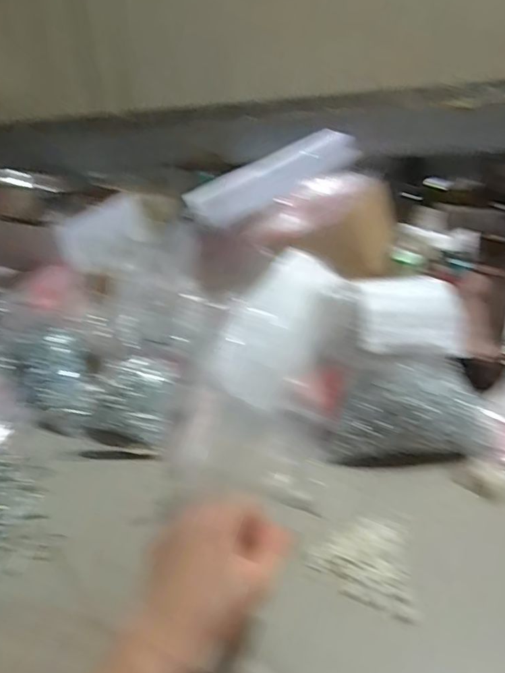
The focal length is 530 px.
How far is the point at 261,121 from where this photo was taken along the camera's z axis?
100.6 centimetres

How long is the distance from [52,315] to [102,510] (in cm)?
38.7

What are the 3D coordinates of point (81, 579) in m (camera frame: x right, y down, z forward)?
(-0.170, 0.242, 0.515)

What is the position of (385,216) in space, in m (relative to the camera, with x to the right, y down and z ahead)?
(0.207, -0.185, 0.825)

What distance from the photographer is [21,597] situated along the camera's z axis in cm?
49.4

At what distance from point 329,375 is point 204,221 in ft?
1.064

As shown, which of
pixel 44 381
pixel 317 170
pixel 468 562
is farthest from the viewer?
pixel 317 170

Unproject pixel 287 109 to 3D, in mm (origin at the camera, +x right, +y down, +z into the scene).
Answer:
(64, -418, 986)

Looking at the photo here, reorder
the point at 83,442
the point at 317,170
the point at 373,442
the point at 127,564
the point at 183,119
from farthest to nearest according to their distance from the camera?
the point at 183,119 > the point at 317,170 > the point at 83,442 > the point at 373,442 > the point at 127,564

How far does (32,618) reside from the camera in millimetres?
483

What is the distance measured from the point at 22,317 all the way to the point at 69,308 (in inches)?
2.92

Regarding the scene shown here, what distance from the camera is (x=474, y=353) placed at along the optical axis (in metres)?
0.607

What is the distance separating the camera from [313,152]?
0.840 m

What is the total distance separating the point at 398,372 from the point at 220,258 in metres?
0.339

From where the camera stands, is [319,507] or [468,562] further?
[319,507]

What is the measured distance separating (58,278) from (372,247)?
51.6cm

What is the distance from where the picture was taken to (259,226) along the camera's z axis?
81.1cm

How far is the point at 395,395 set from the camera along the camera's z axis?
0.596m

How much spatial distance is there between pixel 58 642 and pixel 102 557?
0.281ft

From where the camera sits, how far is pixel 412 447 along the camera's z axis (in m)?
0.581

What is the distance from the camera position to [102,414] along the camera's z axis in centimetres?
67.0

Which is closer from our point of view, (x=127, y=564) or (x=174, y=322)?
(x=127, y=564)

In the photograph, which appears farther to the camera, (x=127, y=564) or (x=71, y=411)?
(x=71, y=411)
